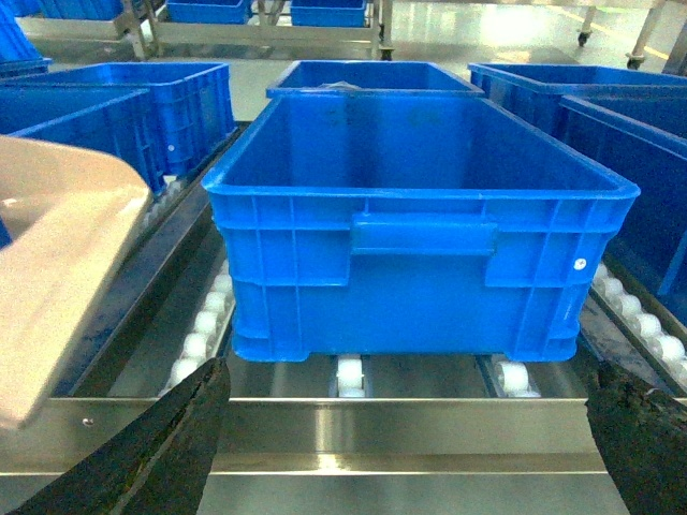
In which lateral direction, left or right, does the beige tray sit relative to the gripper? left
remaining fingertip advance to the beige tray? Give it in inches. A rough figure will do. 8 inches
